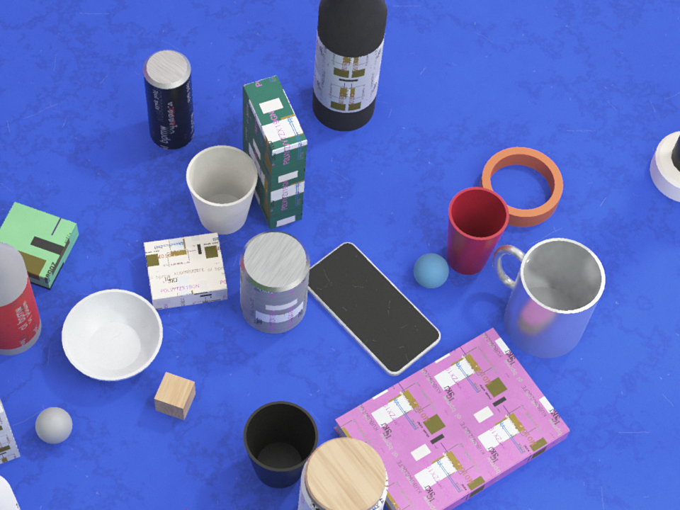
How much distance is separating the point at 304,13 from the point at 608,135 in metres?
0.408

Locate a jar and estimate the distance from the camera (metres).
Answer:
(343, 477), 1.418 metres

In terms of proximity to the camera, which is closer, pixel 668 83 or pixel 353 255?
pixel 353 255

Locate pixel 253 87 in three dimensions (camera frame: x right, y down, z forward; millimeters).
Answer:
(-93, -180, 1586)

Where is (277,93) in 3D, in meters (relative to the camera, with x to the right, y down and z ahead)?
(-0.067, -0.174, 1.584)

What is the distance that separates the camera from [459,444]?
5.120 ft

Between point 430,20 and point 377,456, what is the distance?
0.653 m

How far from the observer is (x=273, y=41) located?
1825 millimetres

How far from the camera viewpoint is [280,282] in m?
1.544

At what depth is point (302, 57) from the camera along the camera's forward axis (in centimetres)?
181.6

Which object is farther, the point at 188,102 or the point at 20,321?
the point at 188,102

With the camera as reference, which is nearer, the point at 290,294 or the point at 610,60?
the point at 290,294

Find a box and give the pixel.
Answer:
(39, 241)

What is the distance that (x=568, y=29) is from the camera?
1860 mm

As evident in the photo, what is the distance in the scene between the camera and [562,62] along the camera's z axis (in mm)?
1834

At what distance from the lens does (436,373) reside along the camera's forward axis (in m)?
1.598

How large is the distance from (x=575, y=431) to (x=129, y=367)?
0.490 meters

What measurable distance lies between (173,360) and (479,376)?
1.097ft

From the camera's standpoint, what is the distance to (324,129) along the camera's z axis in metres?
1.768
